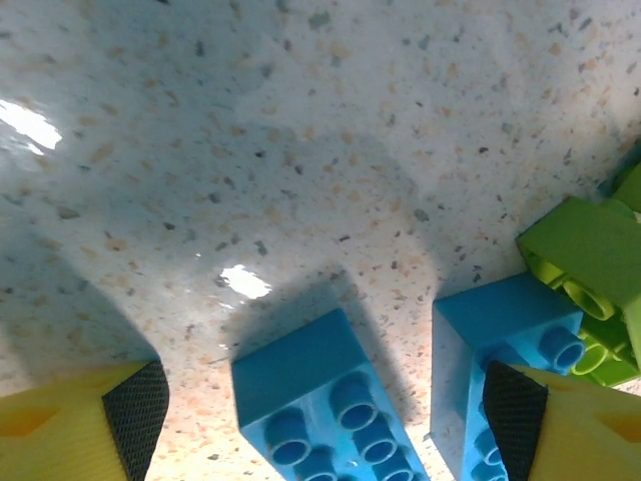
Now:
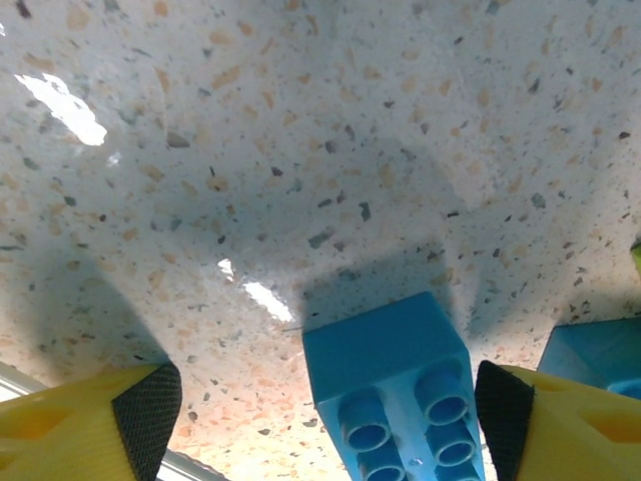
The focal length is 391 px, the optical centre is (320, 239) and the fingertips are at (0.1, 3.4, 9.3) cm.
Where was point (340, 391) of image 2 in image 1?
[261, 413]
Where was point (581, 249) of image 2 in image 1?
[471, 250]
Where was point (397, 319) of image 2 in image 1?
[311, 338]
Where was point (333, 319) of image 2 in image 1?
[254, 346]
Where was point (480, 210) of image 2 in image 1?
[369, 231]
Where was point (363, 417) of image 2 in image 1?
[283, 435]
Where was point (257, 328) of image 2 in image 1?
[184, 364]
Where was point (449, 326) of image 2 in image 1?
[355, 340]
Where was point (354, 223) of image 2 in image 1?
[253, 260]
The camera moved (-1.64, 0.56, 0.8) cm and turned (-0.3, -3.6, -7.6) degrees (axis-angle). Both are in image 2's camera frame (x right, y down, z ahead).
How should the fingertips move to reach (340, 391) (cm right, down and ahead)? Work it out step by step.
In image 1: (261, 413)
Lens distortion: small
Without the rotation = (261, 413) rotated by (0.3, 3.6, 7.6) degrees = (264, 401)
Shift in x = 264 - 340 = -76 px
Pixels from centre = 264 - 320 = -56 px
Depth = (focal length * move right - pixels from centre * move ahead) / shift = (391 * (-1.64) - (-56) * 0.8) / (-76) = (-641.24 - (-44.8)) / (-76) = -596.44 / (-76) = 7.8 cm
Right of the camera = (x - centre x) * depth / focal length = (340 - 320) * 7.8 / 391 = 0.4 cm
Down from the camera = (y - centre y) * depth / focal length = (391 - 239) * 7.8 / 391 = 3.0 cm
From the fingertips = (right, down, depth) - fingertips = (0.4, 3.0, 7.8) - (0.1, 3.4, 9.3) = (0.3, -0.4, -1.5) cm
Would the fingertips close on that exact spot? yes
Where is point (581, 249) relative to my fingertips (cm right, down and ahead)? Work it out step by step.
In image 1: (471, 250)
Lens distortion: small
Without the rotation = (471, 250) rotated by (0.3, 3.6, 7.6) degrees = (497, 270)
Shift in x = 497 - 581 = -84 px
Pixels from centre = 497 - 320 = 177 px
Depth = (focal length * move right - pixels from centre * move ahead) / shift = (391 * (-1.64) - 177 * 0.8) / (-84) = (-641.24 - 141.6) / (-84) = -782.84 / (-84) = 9.3 cm
Right of the camera = (x - centre x) * depth / focal length = (581 - 320) * 9.3 / 391 = 6.2 cm
Down from the camera = (y - centre y) * depth / focal length = (249 - 239) * 9.3 / 391 = 0.2 cm
From the fingertips = (right, down, depth) - fingertips = (6.2, 0.2, 9.3) - (0.1, 3.4, 9.3) = (6.1, -3.2, 0.0) cm
Would the fingertips close on that exact spot? no
